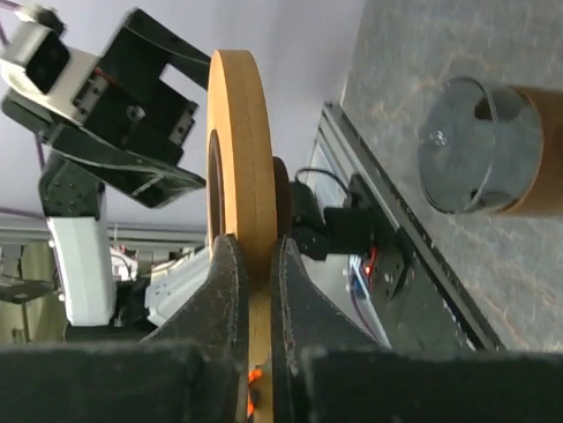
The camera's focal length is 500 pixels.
[request] From this vantage point, how far off is point (542, 221)?
(A) 200 mm
(B) 373 mm
(C) 1295 mm
(D) 695 mm
[reply] B
[request] Check: point (389, 253) nearer than 790 mm to camera?
(A) Yes
(B) No
[reply] A
[request] How much is the distance from point (554, 380) to point (466, 5)?
(A) 3340 mm
(B) 1789 mm
(C) 958 mm
(D) 513 mm
[reply] D
[request] Distance of point (280, 117) from the lens?
(A) 2800 mm
(B) 1569 mm
(C) 879 mm
(D) 4998 mm
[reply] C
[request] Find the depth of point (466, 5).
(A) 474 mm
(B) 270 mm
[reply] A
[request] I need to know which of point (554, 380) and point (79, 316) is farther from the camera.
(A) point (554, 380)
(B) point (79, 316)
[reply] B
[request] how far away is point (297, 170) from the camera in this shot
(A) 453 mm
(B) 949 mm
(C) 1990 mm
(D) 4171 mm
[reply] B
[request] For the log: distance between point (297, 170) and point (389, 253)?
(A) 676 mm
(B) 222 mm
(C) 388 mm
(D) 1180 mm
[reply] C
